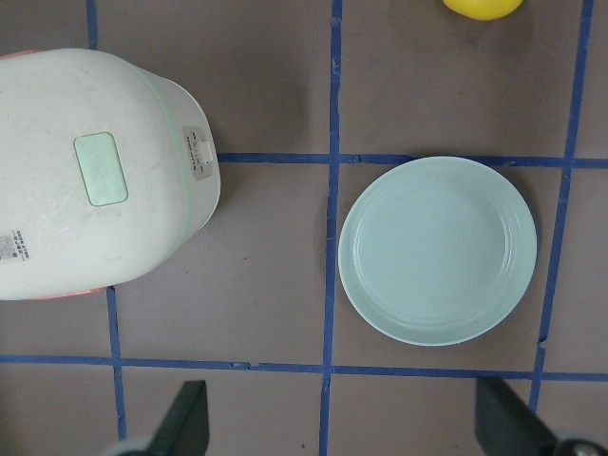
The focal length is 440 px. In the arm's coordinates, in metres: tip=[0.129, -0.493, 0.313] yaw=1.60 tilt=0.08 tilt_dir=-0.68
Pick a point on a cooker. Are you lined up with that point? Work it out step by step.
Cooker: pixel (114, 190)
Going straight down, the gripper lands at: (333, 236)
Error right in the picture ≈ -0.141 m
Error up in the picture ≈ 0.065 m
Picture right, in the arm's axes = (cos(yaw), sin(yaw)) = (cos(1.60), sin(1.60)) = (-0.029, 1.000)
Picture up, in the arm's axes = (-sin(yaw), cos(yaw)) = (-1.000, -0.029)
Move = error right × picture right + error up × picture up = -0.141 × (-0.029, 1.000) + 0.065 × (-1.000, -0.029) = (-0.061, -0.143) m
New position = tip + move = (0.129, -0.493) + (-0.061, -0.143) = (0.068, -0.636) m
Length of the move = √((-0.061)² + (-0.143)²) = 0.155 m
Lined up (within 0.02 m)? 0.155 ≥ 0.02, so no
